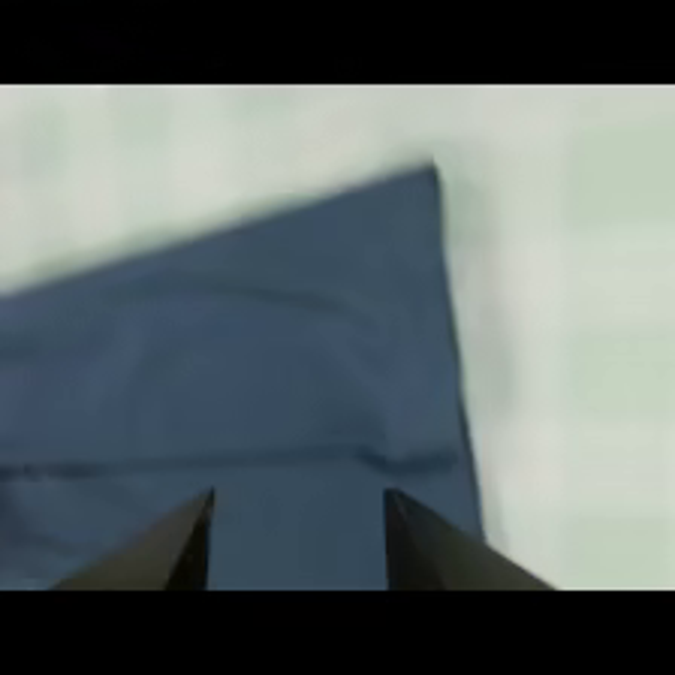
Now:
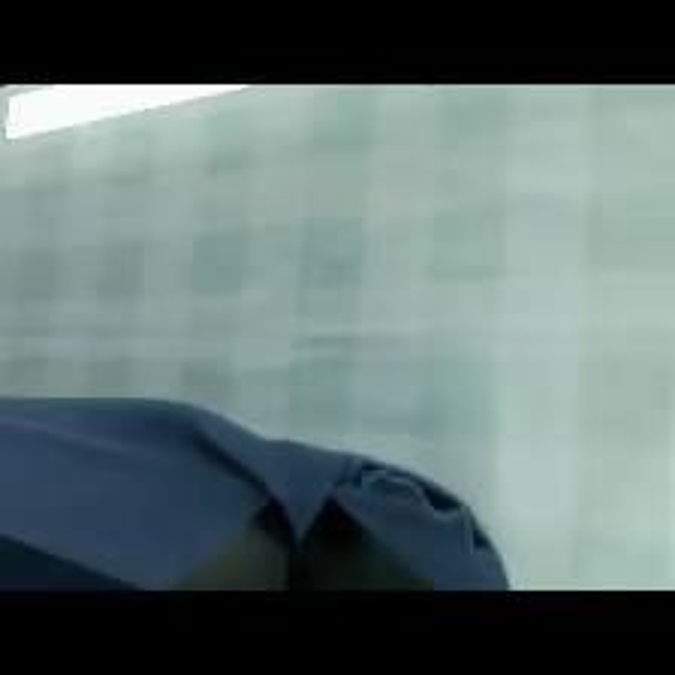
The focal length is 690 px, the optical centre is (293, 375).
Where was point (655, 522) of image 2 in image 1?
out of view
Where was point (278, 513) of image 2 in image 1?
on the gripper
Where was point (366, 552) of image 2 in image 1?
on the gripper
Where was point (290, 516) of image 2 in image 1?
on the gripper
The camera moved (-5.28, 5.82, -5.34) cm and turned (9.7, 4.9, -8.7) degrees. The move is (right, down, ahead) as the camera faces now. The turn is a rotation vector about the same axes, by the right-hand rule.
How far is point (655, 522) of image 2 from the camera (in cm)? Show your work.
Same point in image 1: out of view, so can't triangulate
Depth by eye ≈ 31.5 cm
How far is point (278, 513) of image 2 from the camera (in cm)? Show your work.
Same point in image 1: it moves with the camera, so can't triangulate
Depth by eye ≈ 17.9 cm
